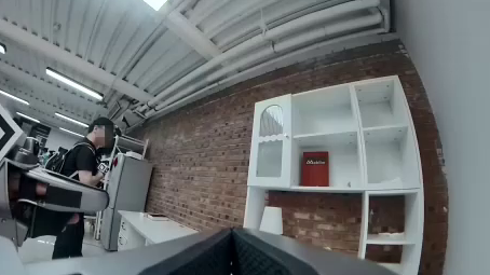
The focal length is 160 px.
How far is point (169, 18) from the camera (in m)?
1.356
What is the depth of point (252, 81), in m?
1.868
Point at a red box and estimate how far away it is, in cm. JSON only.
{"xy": [314, 163], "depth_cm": 102.4}
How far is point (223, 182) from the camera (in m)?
1.650
